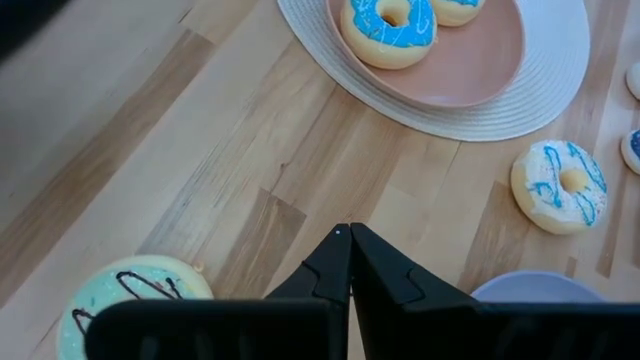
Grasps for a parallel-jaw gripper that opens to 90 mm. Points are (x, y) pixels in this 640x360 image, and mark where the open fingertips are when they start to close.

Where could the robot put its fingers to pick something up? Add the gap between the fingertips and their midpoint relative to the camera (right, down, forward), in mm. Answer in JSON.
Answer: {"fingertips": [[527, 143], [566, 238]], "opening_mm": 90, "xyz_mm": [202, 6, 288]}

